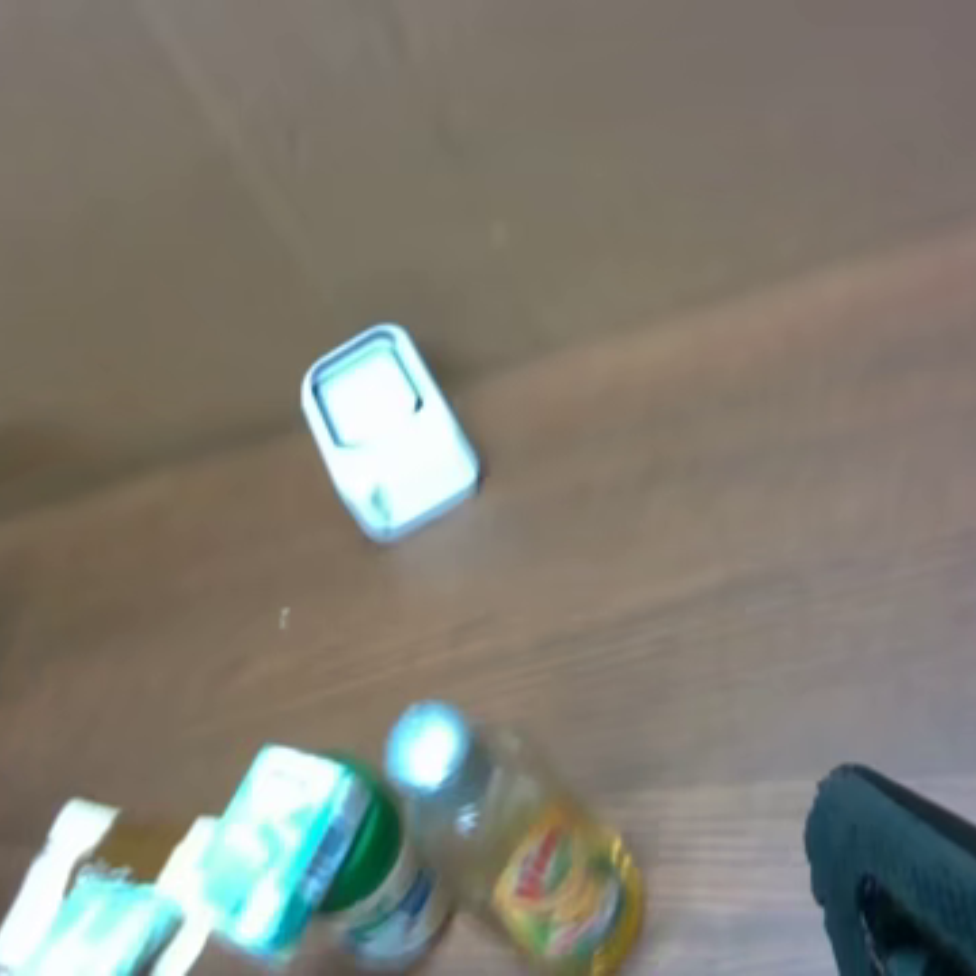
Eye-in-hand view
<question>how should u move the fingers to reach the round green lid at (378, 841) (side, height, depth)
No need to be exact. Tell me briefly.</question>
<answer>1 centimetre left, 22 centimetres down and 20 centimetres forward from the fingertips.</answer>
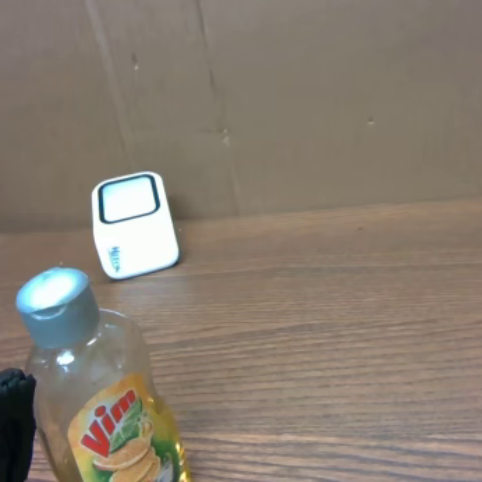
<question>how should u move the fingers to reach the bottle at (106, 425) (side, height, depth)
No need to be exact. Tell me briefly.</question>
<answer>8 centimetres left, 10 centimetres down and 8 centimetres forward from the fingertips.</answer>
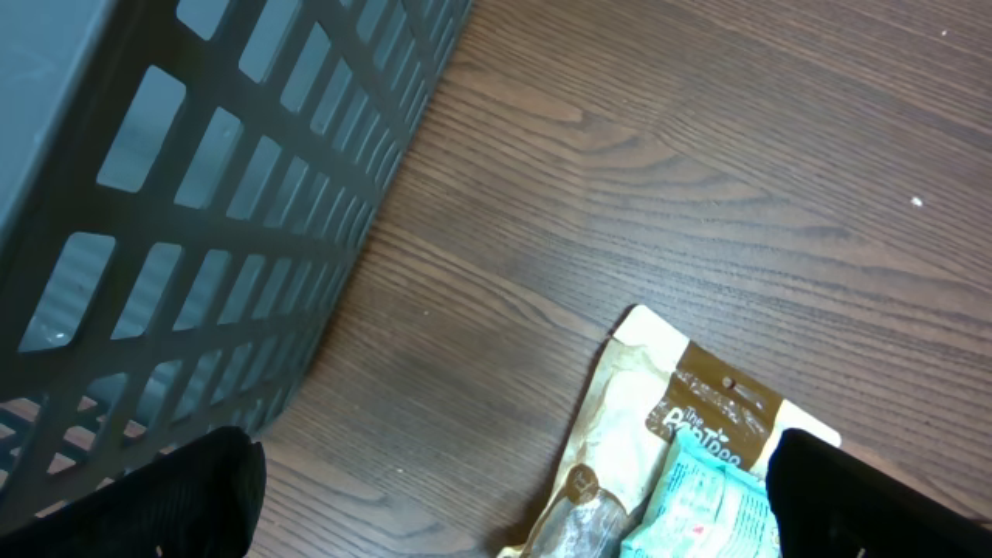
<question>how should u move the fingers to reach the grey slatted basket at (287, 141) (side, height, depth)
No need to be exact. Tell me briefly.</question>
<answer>7 centimetres left, 4 centimetres up and 10 centimetres forward from the fingertips.</answer>
